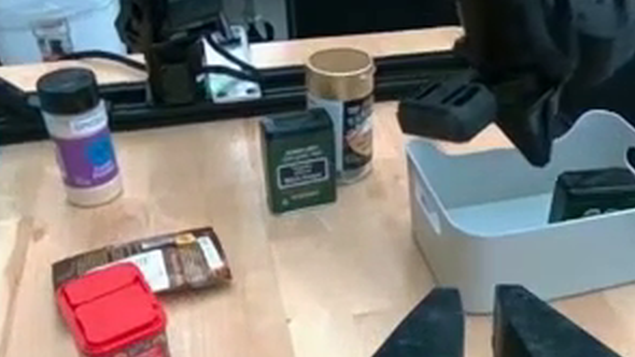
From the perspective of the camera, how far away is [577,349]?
76 millimetres

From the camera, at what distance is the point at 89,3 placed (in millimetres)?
2128

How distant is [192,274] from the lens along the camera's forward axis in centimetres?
53.1

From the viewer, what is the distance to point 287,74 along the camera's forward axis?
2.570 feet

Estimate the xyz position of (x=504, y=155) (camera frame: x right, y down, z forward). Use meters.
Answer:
(0.161, -0.019, 0.581)

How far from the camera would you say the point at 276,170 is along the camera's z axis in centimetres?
58.4

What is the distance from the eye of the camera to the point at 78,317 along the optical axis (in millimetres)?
403

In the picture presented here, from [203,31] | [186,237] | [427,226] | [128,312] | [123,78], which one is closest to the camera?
[128,312]

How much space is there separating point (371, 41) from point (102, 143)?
40.6 centimetres

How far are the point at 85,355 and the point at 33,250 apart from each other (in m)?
0.219

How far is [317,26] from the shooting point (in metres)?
1.599

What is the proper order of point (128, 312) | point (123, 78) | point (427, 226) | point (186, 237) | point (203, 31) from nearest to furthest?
point (128, 312), point (427, 226), point (186, 237), point (203, 31), point (123, 78)

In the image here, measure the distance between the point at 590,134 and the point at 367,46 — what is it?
1.222ft

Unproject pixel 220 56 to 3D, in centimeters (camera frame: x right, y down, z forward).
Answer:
(-10.6, -13.7, 80.9)

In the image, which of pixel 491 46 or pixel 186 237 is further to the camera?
pixel 186 237

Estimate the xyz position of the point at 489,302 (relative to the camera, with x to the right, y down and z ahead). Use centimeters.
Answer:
(12.3, 8.8, 48.3)

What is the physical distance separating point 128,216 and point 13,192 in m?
0.115

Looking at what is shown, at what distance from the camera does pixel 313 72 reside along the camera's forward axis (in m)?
0.592

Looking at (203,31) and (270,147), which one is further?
(203,31)

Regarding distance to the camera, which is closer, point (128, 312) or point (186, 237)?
point (128, 312)

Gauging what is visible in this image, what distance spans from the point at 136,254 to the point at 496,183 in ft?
0.981

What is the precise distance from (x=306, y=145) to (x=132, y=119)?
0.236 metres

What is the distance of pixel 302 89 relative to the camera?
29.86 inches
